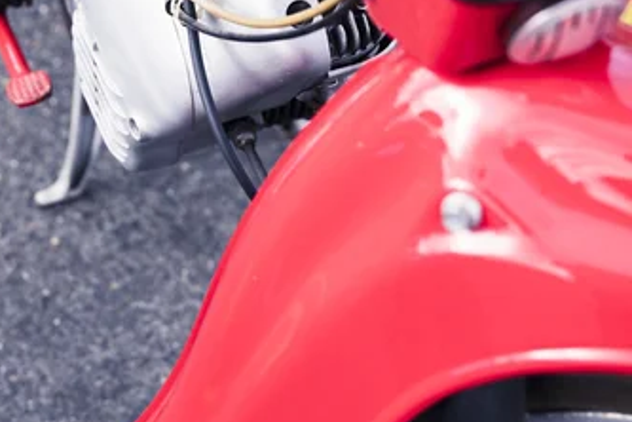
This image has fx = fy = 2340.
The estimated distance from the red lever located at (18, 67) to the chrome engine cover located at (158, 42) is 0.5 m.
